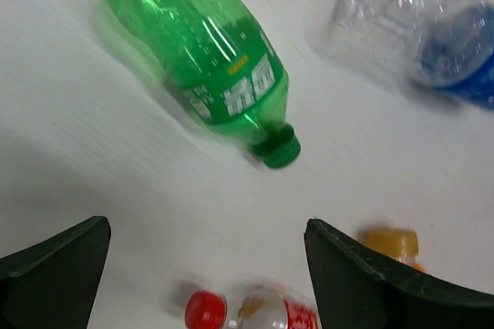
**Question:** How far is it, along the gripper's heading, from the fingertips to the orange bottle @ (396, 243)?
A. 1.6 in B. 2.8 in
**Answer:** B

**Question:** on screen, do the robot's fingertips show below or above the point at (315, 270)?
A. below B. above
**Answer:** B

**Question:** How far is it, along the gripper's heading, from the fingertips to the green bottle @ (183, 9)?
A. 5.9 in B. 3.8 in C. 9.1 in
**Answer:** B

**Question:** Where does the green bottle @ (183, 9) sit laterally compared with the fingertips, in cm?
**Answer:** left: 1.2 cm

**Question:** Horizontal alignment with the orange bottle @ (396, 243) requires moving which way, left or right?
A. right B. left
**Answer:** A

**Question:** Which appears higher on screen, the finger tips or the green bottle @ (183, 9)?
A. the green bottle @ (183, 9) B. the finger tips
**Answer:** A

